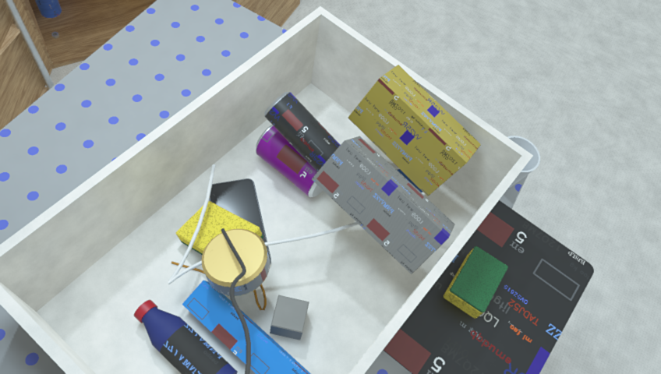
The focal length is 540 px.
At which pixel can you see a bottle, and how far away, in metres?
[180, 342], 0.695 metres

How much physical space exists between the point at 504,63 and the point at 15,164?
5.512 feet

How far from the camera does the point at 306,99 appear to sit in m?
0.976

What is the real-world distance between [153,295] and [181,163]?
194 millimetres

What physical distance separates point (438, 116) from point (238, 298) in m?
0.390

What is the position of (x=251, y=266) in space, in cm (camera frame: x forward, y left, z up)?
(68.3, 10.0, -10.0)

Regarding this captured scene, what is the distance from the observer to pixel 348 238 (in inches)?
33.54

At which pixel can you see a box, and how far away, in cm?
[413, 130], 76.6 cm

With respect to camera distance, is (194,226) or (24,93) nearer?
(194,226)

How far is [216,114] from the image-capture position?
0.787 m

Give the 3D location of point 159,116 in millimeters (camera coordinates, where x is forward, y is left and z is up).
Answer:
(924, 293, 121)

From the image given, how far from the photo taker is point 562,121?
6.248ft

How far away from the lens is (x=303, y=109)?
789 mm

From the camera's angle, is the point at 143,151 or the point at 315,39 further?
the point at 315,39

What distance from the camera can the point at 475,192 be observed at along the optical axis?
0.887m

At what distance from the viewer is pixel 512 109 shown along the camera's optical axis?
190.1cm

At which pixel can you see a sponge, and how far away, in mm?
(475,282), 807 mm

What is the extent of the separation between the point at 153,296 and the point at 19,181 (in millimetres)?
289

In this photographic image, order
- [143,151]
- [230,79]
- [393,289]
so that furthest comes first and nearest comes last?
[393,289] → [230,79] → [143,151]

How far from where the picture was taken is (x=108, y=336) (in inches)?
28.91
